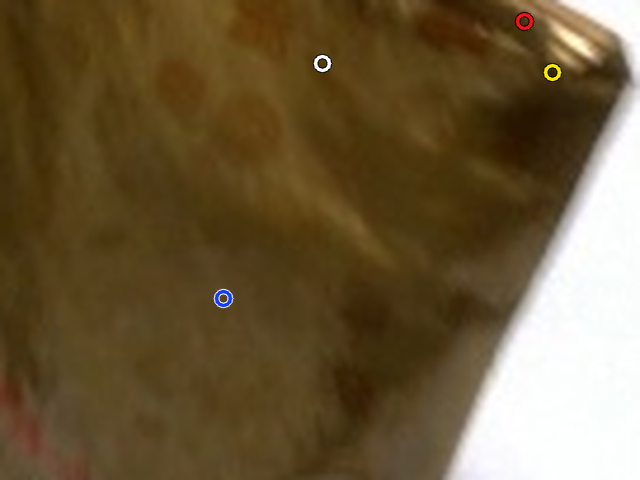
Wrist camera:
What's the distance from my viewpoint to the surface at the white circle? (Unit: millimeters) 78
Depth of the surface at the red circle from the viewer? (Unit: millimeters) 69
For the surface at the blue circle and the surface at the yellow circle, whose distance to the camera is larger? surface at the blue circle
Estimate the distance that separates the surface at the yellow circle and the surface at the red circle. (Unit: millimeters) 4
